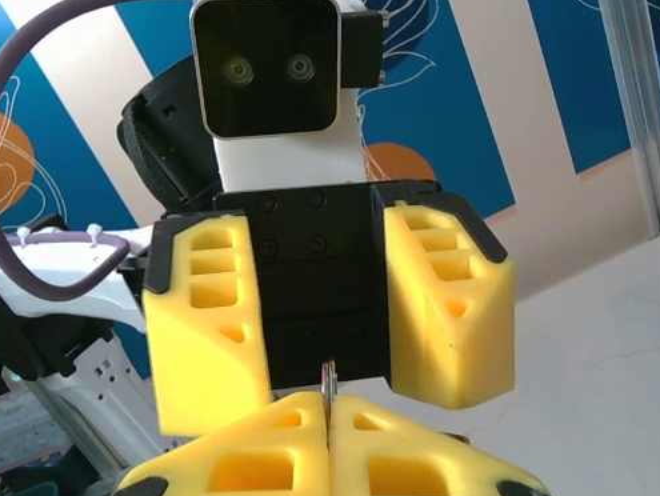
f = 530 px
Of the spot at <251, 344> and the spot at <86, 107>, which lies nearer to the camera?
The spot at <251, 344>
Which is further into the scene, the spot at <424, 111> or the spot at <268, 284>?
The spot at <424, 111>
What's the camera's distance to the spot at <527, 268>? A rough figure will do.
89 centimetres
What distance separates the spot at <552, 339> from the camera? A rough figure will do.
73 centimetres
